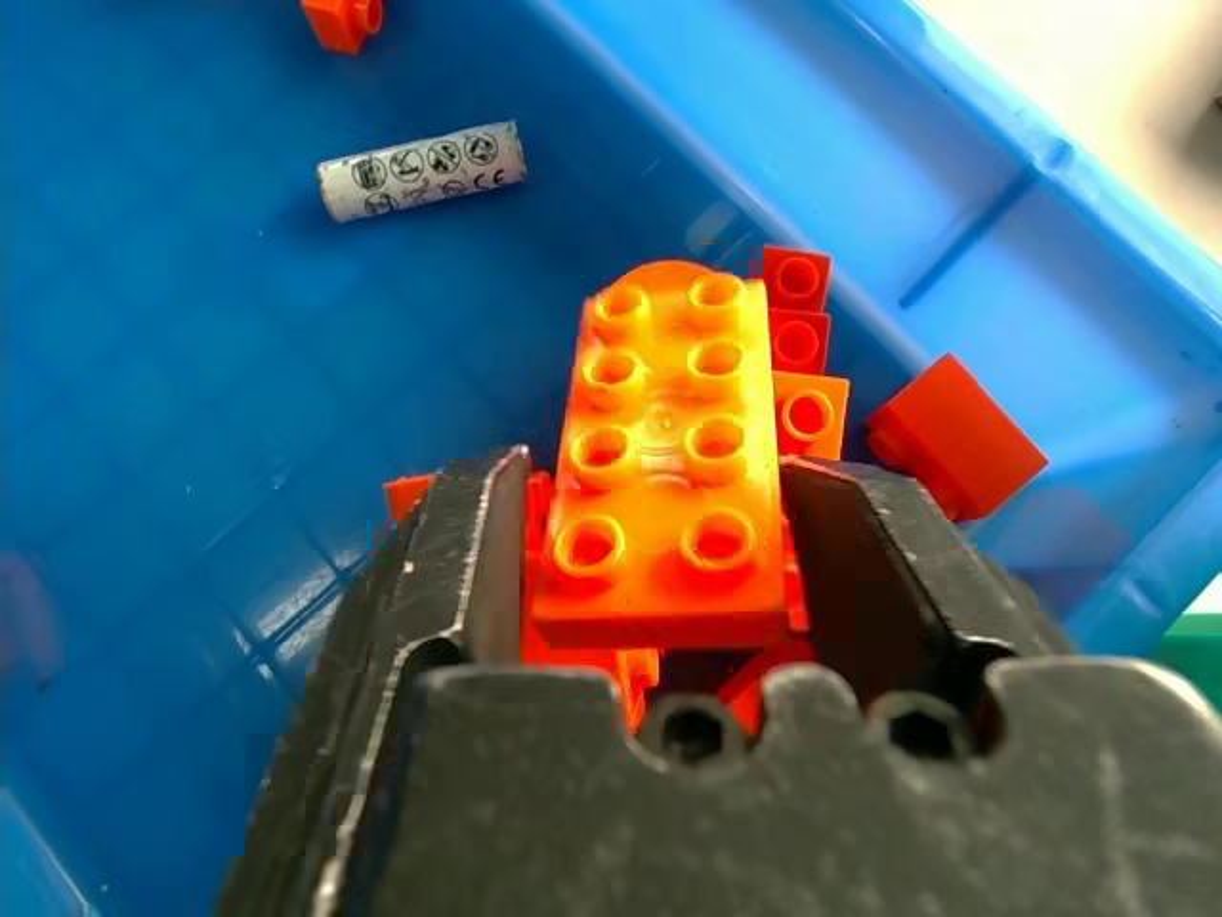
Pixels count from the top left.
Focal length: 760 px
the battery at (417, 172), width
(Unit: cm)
1.4cm
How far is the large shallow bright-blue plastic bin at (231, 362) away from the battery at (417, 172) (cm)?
6.4cm
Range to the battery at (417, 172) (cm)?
18.2cm
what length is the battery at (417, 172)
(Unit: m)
0.048m
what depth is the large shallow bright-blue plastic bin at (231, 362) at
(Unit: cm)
18.1cm
